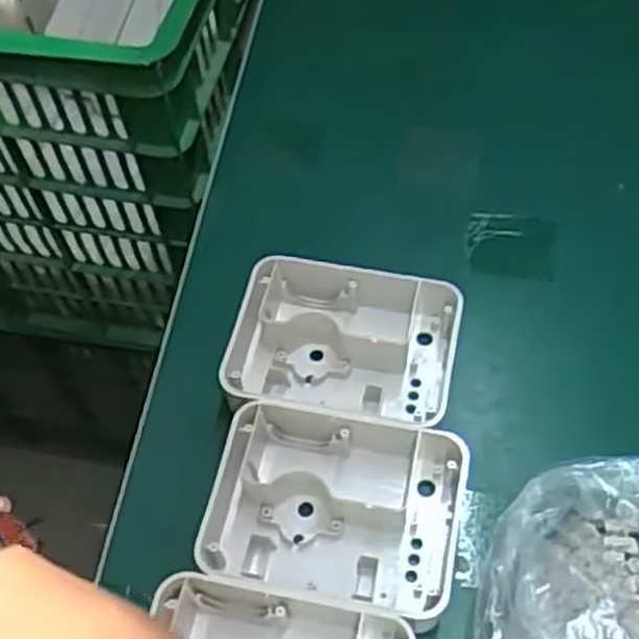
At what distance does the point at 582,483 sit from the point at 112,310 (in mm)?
602

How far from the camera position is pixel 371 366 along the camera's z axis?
48.7 centimetres

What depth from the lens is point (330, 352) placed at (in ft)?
1.630

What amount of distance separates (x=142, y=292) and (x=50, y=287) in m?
0.115

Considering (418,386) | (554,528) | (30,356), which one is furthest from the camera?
(30,356)

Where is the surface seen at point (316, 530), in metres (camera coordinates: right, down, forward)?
(-0.001, 0.114, 0.441)

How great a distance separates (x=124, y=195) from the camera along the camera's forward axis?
27.04 inches

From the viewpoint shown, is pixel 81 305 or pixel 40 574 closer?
pixel 40 574

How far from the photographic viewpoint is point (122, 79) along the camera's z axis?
1.885ft

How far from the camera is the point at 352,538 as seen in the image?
43.9cm

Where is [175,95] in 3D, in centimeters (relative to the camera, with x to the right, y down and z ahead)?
(-10.3, -16.1, 59.5)

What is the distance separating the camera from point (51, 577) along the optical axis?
0.839ft

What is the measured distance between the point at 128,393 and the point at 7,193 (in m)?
0.359

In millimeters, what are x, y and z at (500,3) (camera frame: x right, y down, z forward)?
(157, -274, 714)

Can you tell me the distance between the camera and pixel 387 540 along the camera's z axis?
1.429 feet

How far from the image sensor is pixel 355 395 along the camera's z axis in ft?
1.584

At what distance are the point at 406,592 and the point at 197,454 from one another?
17.4 cm

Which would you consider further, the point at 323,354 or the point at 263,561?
the point at 323,354

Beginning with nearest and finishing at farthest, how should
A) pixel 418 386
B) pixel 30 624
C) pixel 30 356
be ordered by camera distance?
pixel 30 624, pixel 418 386, pixel 30 356

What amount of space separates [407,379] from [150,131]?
0.932 ft

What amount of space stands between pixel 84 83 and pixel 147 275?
24.4 centimetres

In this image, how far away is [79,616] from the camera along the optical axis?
0.810 feet

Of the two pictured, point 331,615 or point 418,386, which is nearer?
point 331,615
